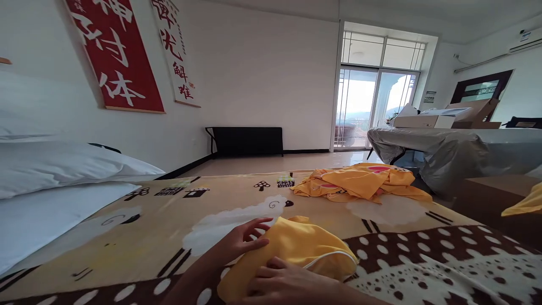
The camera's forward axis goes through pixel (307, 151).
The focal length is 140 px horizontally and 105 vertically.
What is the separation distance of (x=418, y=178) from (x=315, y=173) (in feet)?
5.514

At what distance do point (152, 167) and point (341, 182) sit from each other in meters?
1.076

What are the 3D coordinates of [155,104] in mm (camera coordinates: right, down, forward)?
(-1476, -602, 1325)

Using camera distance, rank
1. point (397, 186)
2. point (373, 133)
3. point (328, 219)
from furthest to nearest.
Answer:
point (373, 133) > point (397, 186) > point (328, 219)

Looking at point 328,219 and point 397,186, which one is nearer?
point 328,219

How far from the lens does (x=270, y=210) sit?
0.561 metres

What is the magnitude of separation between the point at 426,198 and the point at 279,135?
211.8 cm

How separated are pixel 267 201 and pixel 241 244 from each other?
1.178 feet

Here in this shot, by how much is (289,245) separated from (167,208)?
0.621 metres

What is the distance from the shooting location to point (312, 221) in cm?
48.9

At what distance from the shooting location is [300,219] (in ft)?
1.416

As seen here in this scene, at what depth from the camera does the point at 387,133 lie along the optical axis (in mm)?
1389

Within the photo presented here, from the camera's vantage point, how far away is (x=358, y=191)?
611mm

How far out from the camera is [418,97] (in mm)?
2881

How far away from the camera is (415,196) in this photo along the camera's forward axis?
0.630 meters

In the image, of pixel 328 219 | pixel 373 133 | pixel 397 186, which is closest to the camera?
pixel 328 219

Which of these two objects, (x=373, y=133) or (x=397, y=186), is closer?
(x=397, y=186)

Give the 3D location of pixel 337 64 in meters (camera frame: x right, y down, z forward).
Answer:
(0.486, -1.835, 2.178)

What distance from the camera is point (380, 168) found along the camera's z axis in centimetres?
74.9

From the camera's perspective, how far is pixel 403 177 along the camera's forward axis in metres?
0.702

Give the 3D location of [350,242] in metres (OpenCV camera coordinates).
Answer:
(0.127, 0.351, 0.398)

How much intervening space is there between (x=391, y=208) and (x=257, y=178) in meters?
0.730

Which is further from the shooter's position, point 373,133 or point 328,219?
point 373,133
